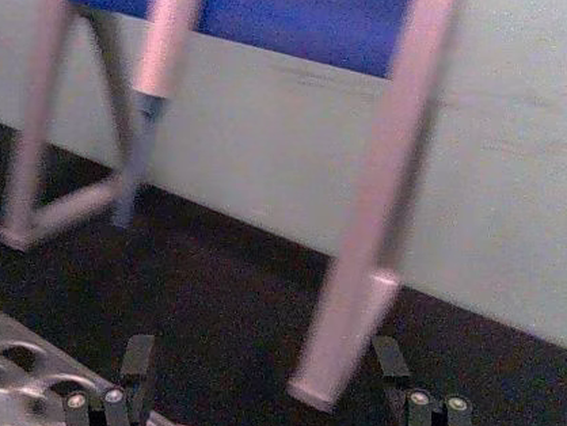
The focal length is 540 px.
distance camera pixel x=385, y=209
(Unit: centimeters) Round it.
31 centimeters
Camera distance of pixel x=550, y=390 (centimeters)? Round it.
41 centimeters
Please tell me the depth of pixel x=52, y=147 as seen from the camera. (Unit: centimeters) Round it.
62 centimeters
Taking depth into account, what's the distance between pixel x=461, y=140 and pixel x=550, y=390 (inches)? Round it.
8 inches
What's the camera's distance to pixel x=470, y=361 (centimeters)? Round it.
42 centimeters
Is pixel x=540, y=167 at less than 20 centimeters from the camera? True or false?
false
